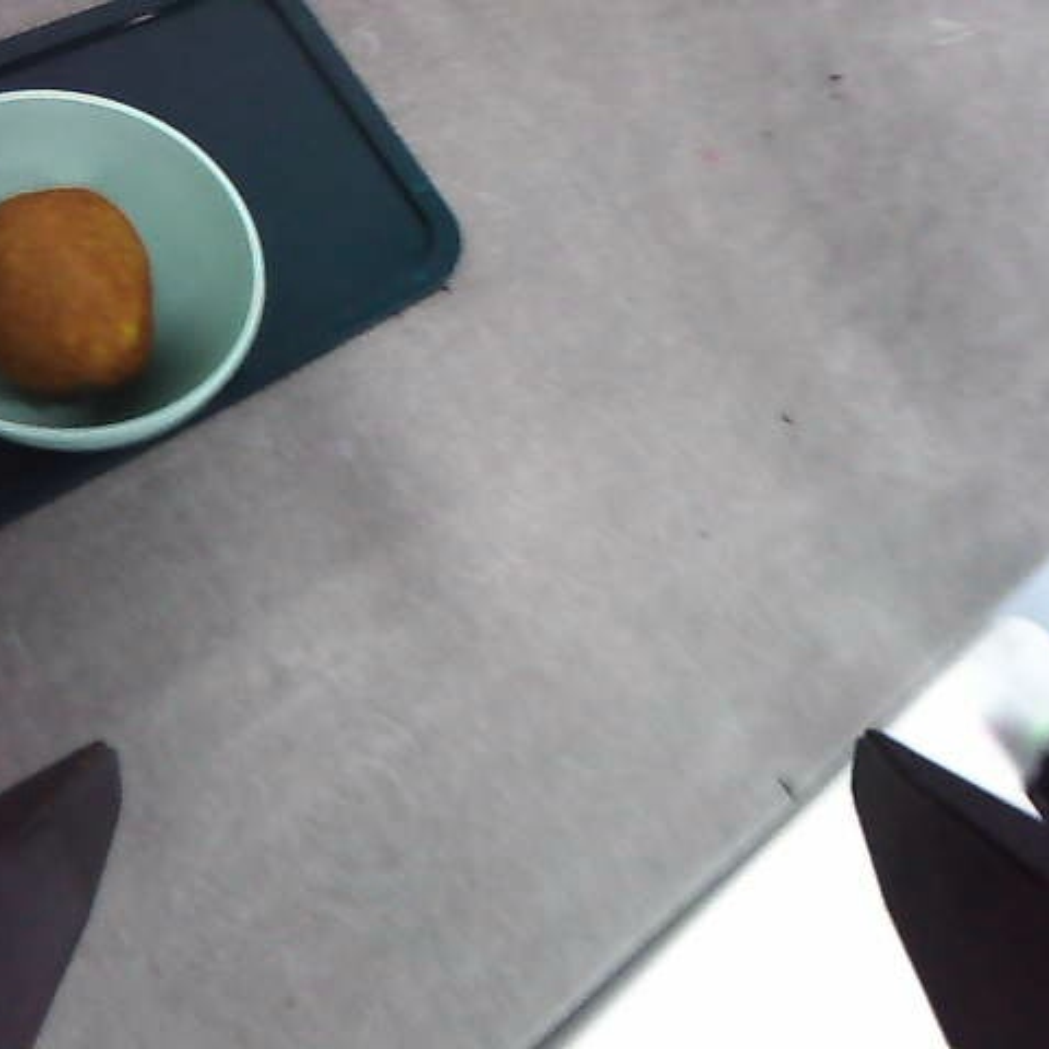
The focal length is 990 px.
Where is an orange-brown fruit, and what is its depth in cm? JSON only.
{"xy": [62, 287], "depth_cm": 32.4}
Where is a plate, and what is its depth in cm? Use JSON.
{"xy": [331, 154], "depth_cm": 42.1}
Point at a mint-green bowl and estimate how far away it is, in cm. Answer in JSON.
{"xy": [215, 243], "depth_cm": 35.3}
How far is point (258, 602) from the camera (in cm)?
36.5
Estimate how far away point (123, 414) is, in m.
0.366
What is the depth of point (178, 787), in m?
0.340
